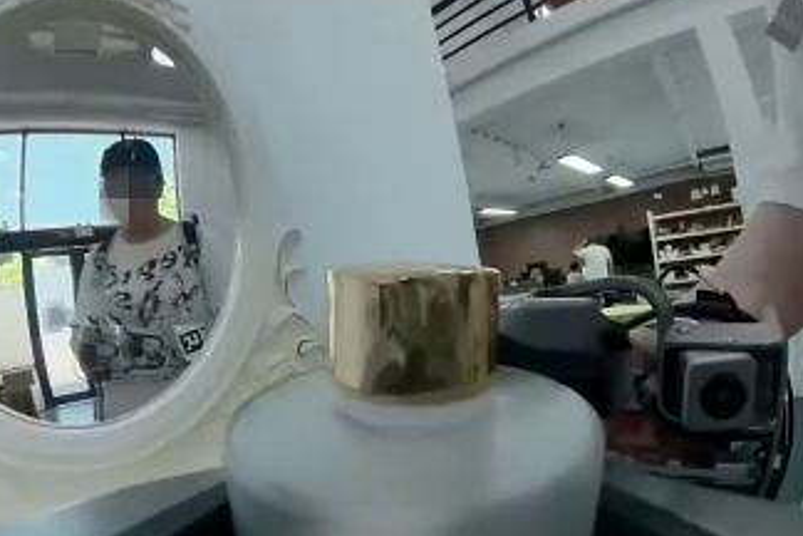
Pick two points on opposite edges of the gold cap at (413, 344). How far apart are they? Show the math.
Physical size ≈ 3.1 cm
Edges: (413, 266), (413, 398)
Apparent size = 398 - 266 = 132 px
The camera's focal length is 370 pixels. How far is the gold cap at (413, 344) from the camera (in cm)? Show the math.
Depth = focal length · physical size / apparent size = 370 · 3.1 / 132 = 8.7 cm
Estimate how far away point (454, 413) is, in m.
0.087
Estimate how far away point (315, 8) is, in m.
0.664
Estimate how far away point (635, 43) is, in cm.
199.0
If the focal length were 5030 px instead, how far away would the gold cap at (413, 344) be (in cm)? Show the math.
Depth = focal length · physical size / apparent size = 5030 · 3.1 / 132 = 118.1 cm
